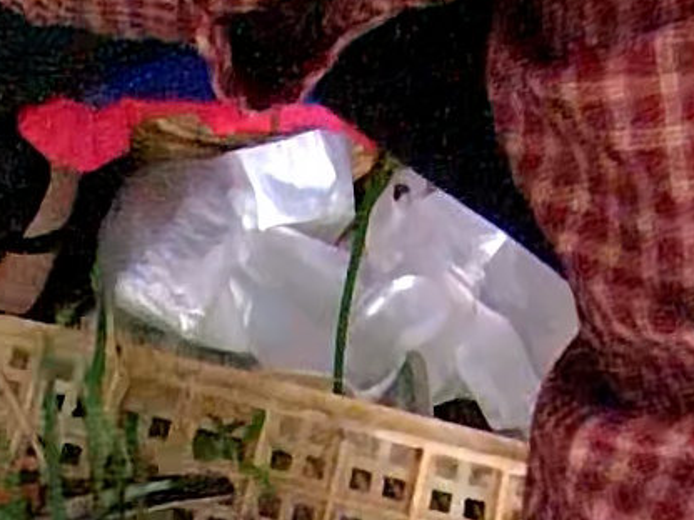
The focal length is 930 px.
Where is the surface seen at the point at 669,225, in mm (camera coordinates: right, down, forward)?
(70, -7, 211)

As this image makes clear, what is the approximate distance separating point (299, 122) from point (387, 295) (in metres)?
0.130

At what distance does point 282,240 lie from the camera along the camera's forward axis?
0.656 meters

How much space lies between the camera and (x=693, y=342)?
21.2 centimetres

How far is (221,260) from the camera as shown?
1.814ft

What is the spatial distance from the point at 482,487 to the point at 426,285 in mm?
148

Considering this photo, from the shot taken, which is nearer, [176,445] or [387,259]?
[176,445]

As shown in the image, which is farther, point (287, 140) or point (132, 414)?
point (287, 140)

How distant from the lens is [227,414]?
533mm

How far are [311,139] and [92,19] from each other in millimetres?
304

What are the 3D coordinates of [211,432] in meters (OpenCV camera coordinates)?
(-0.079, 0.100, 0.531)

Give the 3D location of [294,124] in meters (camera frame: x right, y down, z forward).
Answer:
(-0.036, -0.090, 0.619)

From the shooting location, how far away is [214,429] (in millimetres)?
531

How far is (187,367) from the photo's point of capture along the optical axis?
1.775 feet

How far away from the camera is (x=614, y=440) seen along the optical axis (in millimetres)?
236

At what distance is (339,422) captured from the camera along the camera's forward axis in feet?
1.747

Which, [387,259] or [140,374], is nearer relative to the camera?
[140,374]

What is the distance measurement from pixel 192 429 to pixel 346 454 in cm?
9.0

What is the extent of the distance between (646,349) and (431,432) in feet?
1.073

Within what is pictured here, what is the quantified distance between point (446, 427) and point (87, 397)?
21.1cm

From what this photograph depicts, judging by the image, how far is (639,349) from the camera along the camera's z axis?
8.74 inches
